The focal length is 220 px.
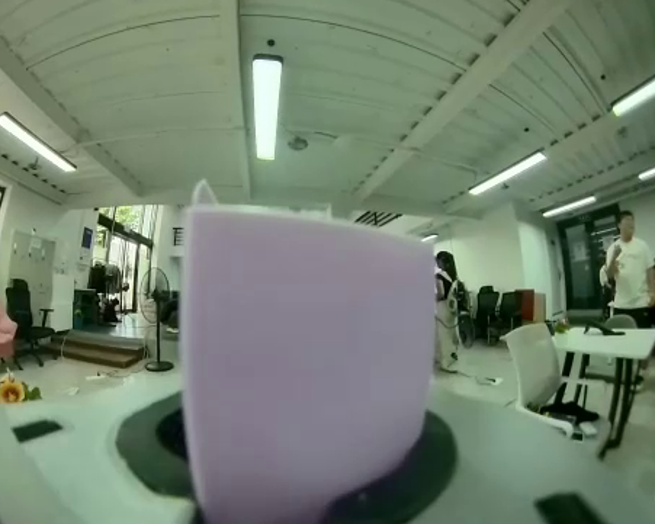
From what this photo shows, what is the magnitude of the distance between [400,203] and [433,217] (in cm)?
87.9

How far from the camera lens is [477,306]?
4.450m

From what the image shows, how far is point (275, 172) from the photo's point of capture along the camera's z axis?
3065mm

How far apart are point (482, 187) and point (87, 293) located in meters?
7.302

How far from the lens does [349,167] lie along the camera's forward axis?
10.179ft

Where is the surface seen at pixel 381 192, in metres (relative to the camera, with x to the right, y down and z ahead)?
(0.990, -1.251, 3.900)

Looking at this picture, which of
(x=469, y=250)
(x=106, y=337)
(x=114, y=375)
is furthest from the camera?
(x=469, y=250)

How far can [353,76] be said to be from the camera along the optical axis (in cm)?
159.0

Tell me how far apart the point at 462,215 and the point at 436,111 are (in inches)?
125.21

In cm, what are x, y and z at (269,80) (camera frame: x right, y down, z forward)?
(-34.7, -124.1, 120.3)

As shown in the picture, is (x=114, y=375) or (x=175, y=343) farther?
(x=175, y=343)

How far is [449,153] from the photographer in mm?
2758

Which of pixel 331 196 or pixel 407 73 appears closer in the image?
pixel 407 73

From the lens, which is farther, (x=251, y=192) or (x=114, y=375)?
(x=251, y=192)

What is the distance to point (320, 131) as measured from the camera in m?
2.299

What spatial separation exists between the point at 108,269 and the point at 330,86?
5804 mm

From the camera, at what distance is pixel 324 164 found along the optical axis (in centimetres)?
299.0

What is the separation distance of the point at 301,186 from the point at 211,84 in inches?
88.41

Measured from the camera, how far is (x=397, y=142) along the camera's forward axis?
8.399 feet

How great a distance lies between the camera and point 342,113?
205.5 cm

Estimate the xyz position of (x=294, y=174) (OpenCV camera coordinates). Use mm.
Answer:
(-485, -1336, 3192)

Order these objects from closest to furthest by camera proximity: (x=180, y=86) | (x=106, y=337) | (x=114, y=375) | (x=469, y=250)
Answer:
1. (x=180, y=86)
2. (x=114, y=375)
3. (x=106, y=337)
4. (x=469, y=250)

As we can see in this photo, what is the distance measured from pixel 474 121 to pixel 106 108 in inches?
154.94
